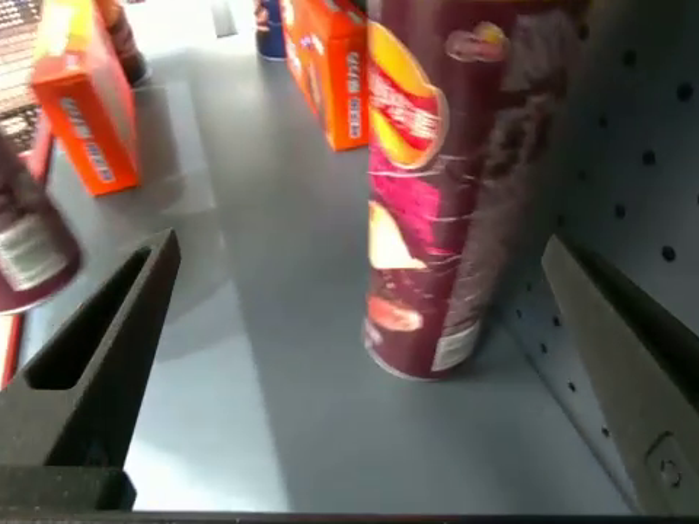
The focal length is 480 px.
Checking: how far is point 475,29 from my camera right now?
It's about 0.129m away.
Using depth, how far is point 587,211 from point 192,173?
~0.313m
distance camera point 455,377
The camera is 0.273m from point 455,377.
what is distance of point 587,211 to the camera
Point 587,211 sits about 0.202m away.
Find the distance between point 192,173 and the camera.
That's 0.403m.
